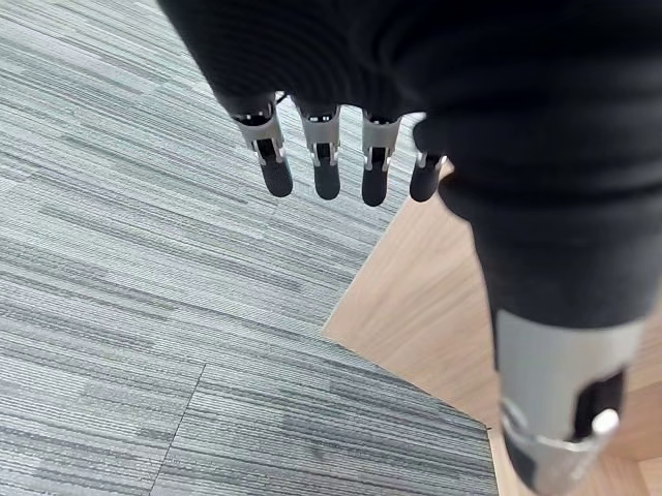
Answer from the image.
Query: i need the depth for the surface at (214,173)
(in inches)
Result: 29.3
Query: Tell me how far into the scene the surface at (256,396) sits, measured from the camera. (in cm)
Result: 47.7
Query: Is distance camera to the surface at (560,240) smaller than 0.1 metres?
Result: yes
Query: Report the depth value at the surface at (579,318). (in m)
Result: 0.059
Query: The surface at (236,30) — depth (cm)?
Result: 6.4
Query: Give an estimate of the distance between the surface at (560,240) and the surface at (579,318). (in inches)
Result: 0.6
